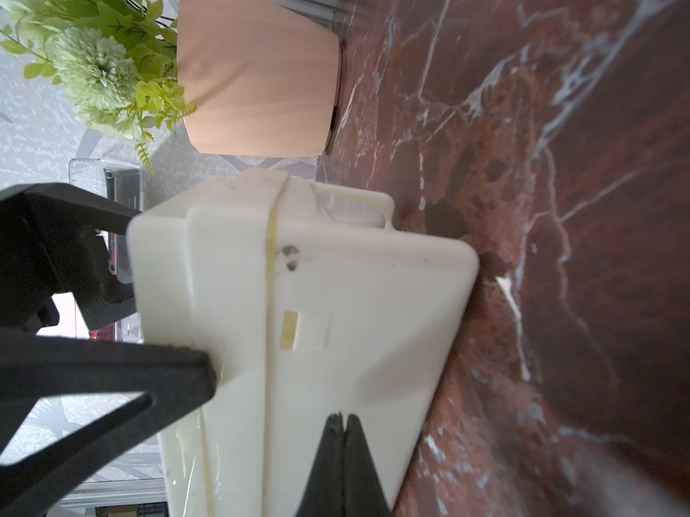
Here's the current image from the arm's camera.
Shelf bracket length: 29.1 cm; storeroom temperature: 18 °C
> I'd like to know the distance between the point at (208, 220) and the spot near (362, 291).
Estimated: 4.5 cm.
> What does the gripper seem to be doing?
Handling a white plastic container
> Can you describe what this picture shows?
A black gripper is at a white plastic container on a reddish-brown marbled surface, with a peach-coloured pot and green and white flowers nearby.
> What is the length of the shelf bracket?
The shelf bracket is 29.1 cm long.
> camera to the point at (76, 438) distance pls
The point at (76, 438) sits about 7.9 cm away.
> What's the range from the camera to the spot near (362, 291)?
Estimated at 8.5 cm.
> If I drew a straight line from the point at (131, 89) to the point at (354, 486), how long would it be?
About 38.1 cm apart.
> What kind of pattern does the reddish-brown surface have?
Marble-like pale veins
